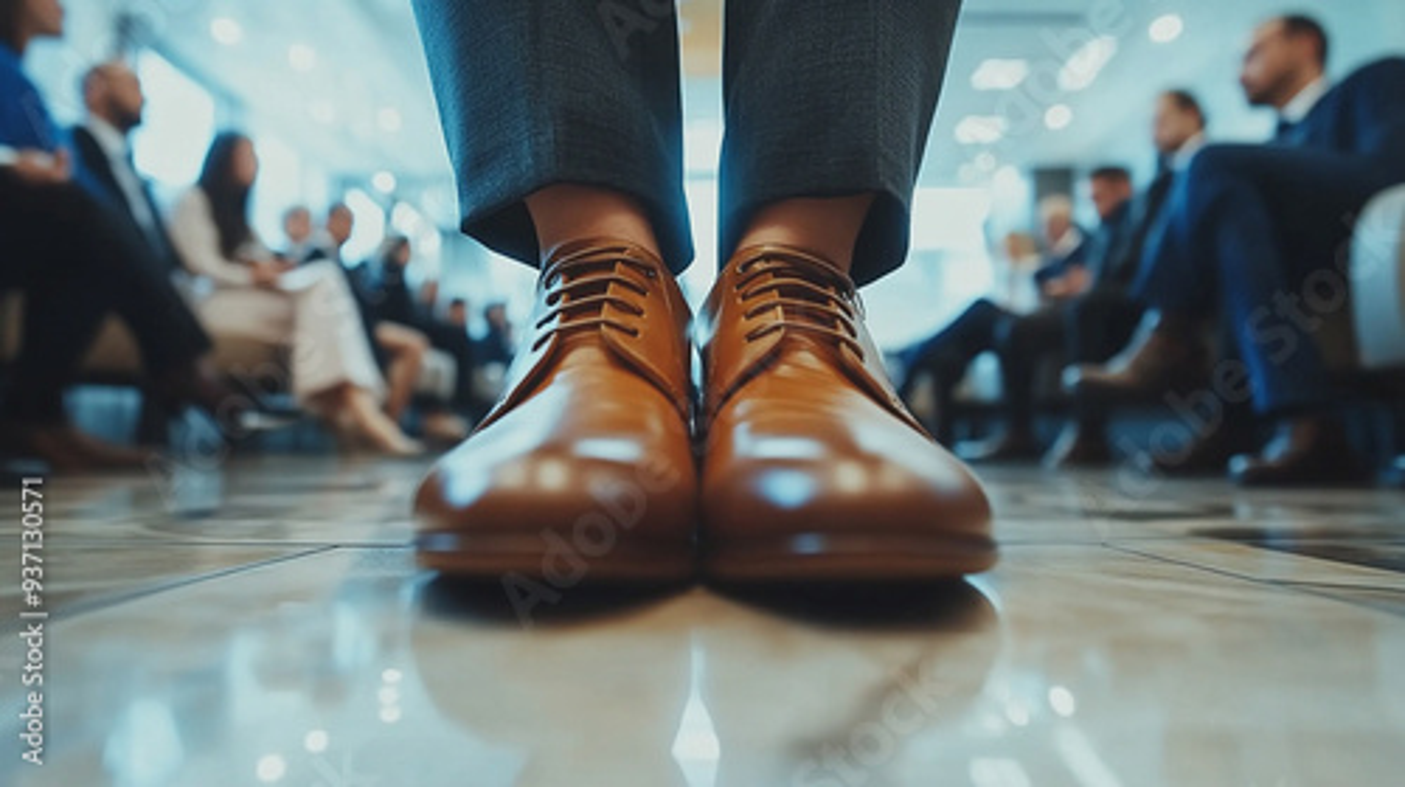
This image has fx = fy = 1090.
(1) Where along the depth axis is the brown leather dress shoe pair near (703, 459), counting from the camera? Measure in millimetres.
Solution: roughly 454 mm
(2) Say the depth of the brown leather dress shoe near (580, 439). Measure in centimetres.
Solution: roughly 42.1 cm
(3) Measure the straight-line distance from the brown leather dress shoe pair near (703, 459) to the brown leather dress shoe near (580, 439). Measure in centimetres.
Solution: roughly 5.9 cm
